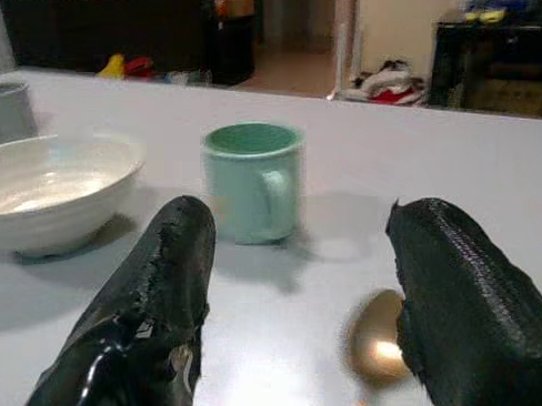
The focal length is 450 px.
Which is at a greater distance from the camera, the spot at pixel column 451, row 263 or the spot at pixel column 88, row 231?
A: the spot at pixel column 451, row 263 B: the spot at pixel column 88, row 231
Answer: B
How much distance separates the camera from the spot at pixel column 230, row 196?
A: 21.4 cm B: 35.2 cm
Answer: B
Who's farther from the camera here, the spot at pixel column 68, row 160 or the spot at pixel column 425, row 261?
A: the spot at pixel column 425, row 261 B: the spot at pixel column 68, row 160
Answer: B
